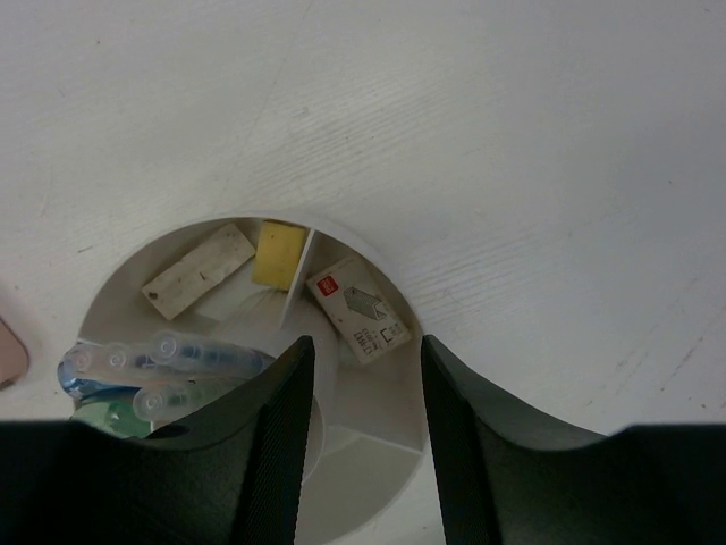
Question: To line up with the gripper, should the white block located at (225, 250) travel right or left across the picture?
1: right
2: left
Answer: 1

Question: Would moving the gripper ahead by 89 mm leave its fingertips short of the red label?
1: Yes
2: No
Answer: 2

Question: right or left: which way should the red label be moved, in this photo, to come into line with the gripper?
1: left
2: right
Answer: 2

